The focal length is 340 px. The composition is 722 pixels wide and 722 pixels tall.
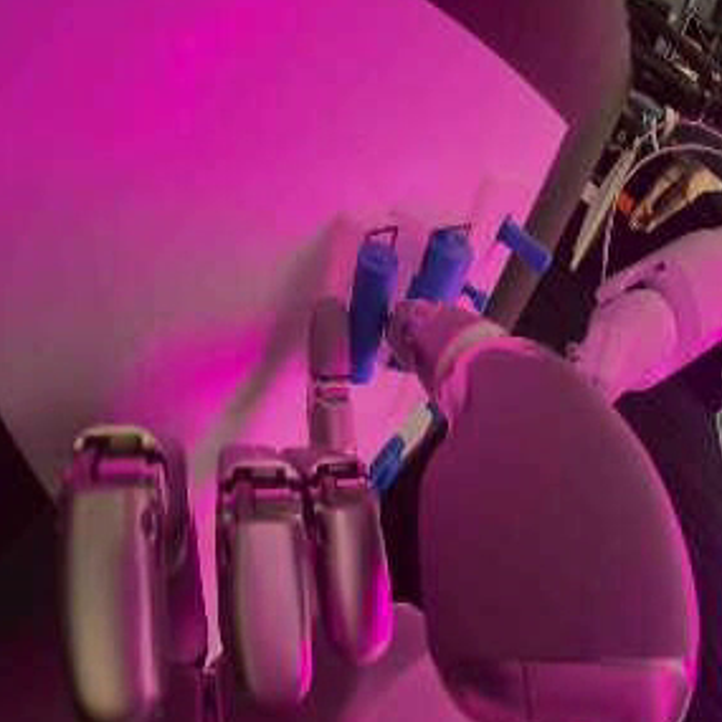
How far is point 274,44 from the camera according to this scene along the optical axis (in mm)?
72

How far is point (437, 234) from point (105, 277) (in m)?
0.121

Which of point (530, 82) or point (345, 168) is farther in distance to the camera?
point (530, 82)

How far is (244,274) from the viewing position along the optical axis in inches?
4.10

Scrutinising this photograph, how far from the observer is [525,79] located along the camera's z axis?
0.545 feet

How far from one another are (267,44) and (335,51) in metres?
0.022

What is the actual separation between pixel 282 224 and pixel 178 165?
0.039 meters

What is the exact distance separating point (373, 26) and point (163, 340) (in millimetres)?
97

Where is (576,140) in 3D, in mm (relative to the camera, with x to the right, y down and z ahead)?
(245, -215, 323)

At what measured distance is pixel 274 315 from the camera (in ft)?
0.408

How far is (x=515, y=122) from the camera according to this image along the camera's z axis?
186 millimetres

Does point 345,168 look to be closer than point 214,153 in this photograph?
No

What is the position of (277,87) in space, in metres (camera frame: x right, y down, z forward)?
(-0.023, -0.058, 0.079)

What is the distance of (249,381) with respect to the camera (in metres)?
0.130

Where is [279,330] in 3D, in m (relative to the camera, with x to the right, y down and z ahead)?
(-0.031, -0.010, 0.130)

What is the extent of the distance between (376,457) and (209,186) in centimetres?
28.4

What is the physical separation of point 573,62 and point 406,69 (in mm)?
211

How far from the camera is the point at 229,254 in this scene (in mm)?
96

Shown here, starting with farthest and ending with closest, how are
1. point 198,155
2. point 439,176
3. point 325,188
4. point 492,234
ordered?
1. point 492,234
2. point 439,176
3. point 325,188
4. point 198,155

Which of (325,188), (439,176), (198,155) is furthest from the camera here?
(439,176)

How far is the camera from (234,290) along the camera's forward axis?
10.4 cm

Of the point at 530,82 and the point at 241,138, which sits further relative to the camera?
the point at 530,82

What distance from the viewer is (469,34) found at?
115 millimetres
